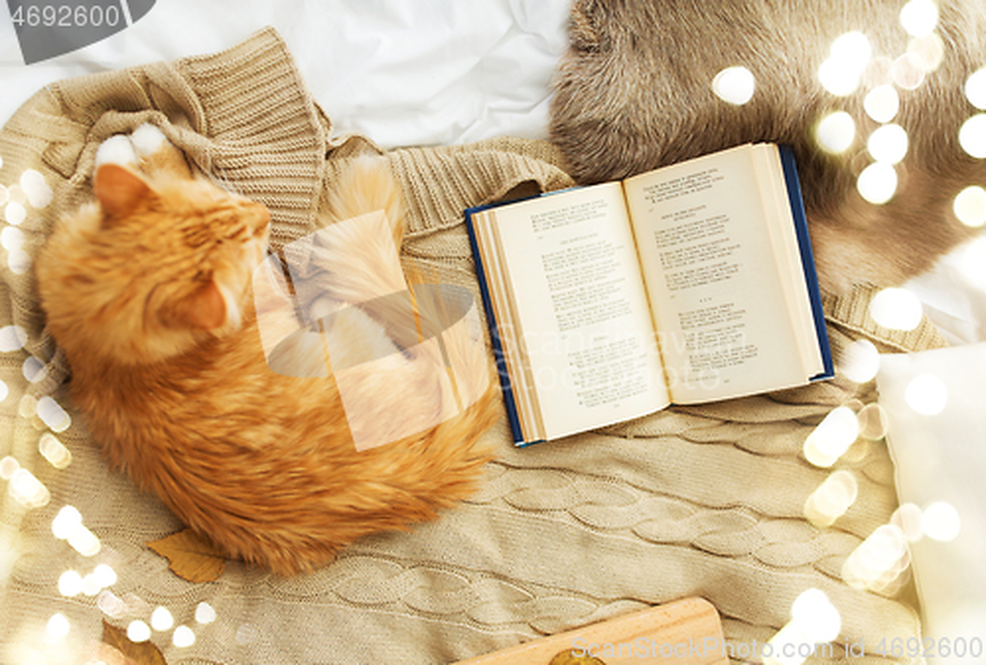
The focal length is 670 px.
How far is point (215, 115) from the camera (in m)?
0.51
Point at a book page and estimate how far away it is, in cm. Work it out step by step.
Position in the image: (580, 308)
Edge pixels: (555, 194), (608, 423)
Size in pixels = sqrt((608 - 555)**2 + (423 - 194)**2) = 235 px
Actual size ~ 18.5 cm
Depth = focal length * actual size / size in pixels = 670 * 18.5 / 235 = 52.7 cm
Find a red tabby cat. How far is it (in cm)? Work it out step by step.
Position in the image: (219, 375)
Edge pixels: (70, 218), (432, 517)
Size in pixels = sqrt((432 - 70)**2 + (517 - 218)**2) = 470 px
Actual size ~ 31.5 cm
Depth = focal length * actual size / size in pixels = 670 * 31.5 / 470 = 44.9 cm
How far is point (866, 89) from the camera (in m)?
0.48
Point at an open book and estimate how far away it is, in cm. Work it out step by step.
Position in the image: (651, 291)
Edge pixels: (493, 330), (809, 251)
Size in pixels = sqrt((809 - 493)**2 + (330 - 251)**2) = 326 px
Actual size ~ 25.4 cm
Depth = focal length * actual size / size in pixels = 670 * 25.4 / 326 = 52.2 cm
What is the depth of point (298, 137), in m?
0.51
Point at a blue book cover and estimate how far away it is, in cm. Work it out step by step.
Position in the image: (801, 253)
Edge pixels: (490, 316), (813, 257)
Size in pixels = sqrt((813 - 490)**2 + (316 - 257)**2) = 328 px
Actual size ~ 25.1 cm
Depth = focal length * actual size / size in pixels = 670 * 25.1 / 328 = 51.3 cm
